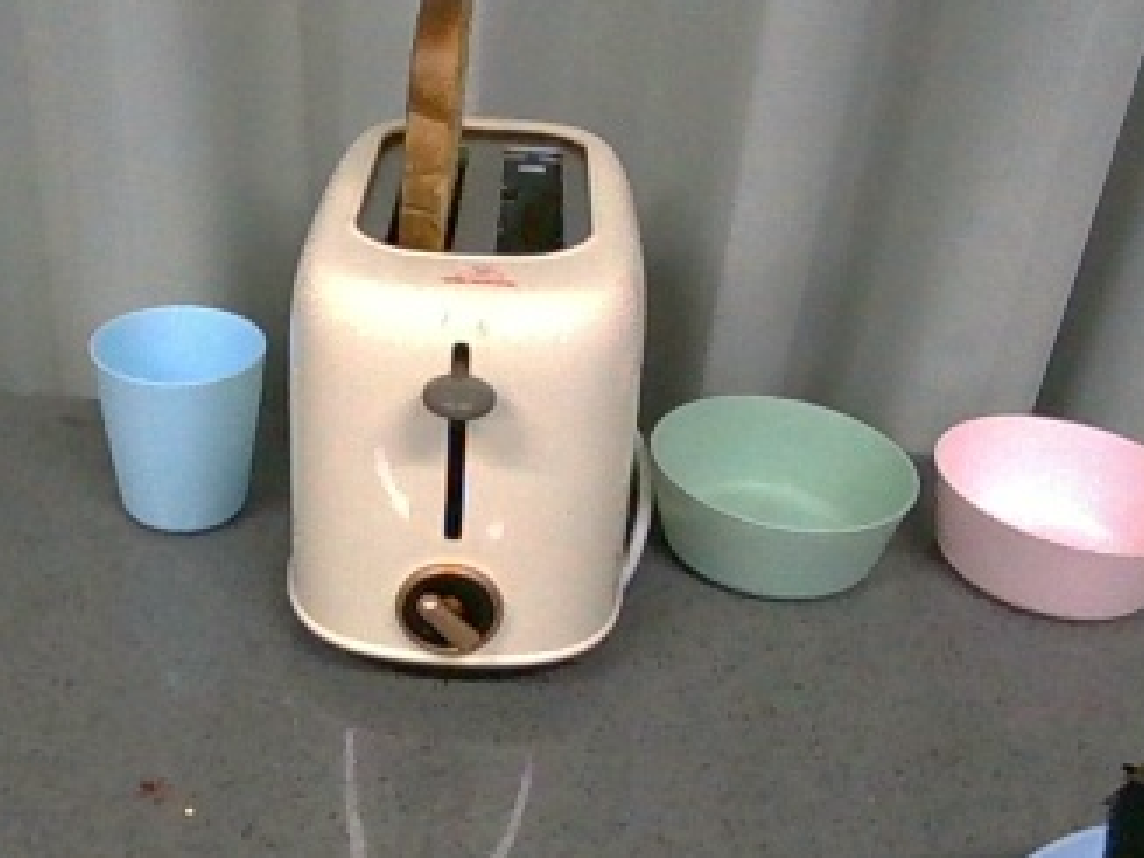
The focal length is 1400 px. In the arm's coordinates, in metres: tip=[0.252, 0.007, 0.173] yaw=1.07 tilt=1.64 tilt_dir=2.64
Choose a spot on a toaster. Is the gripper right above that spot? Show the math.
Toaster: at (463, 376)
Going straight down, the gripper lands: below the picture
Gap right in the picture ≈ 0.014 m
Gap up in the picture ≈ 0.359 m
Picture right, in the arm's axes = (cos(yaw), sin(yaw)) = (cos(1.07), sin(1.07)) = (0.480, 0.877)
Picture up, in the arm's axes = (-sin(yaw), cos(yaw)) = (-0.877, 0.480)
Move = gap right × picture right + gap up × picture up = 0.014 × (0.480, 0.877) + 0.359 × (-0.877, 0.480) = (-0.308, 0.185) m
Goal = tip + move = (0.252, 0.007) + (-0.308, 0.185) = (-0.056, 0.192) m
Length of the move = √((-0.308)² + 0.185²) = 0.359 m
Lined up (within 0.02 m)? 0.359 ≥ 0.02, so no
